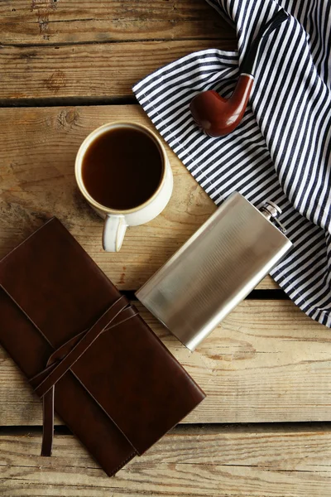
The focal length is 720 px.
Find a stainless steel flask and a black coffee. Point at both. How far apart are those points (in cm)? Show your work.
Stainless steel flask: at (214, 268), depth ≈ 66.4 cm
Black coffee: at (122, 168), depth ≈ 64.7 cm
Gap across the image ≈ 12.3 cm
Depth gap = 66.4 − 64.7 = 1.7 cm
Total distance = √(gap across the image² + depth gap²) = √(12.3² + 1.7²) = 12.4 cm
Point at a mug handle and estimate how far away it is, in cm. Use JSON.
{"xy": [113, 233], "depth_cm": 62.8}
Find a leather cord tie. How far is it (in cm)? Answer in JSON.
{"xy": [69, 359], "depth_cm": 67.6}
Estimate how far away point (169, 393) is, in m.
0.67
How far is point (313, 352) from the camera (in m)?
0.70
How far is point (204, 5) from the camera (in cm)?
71.1
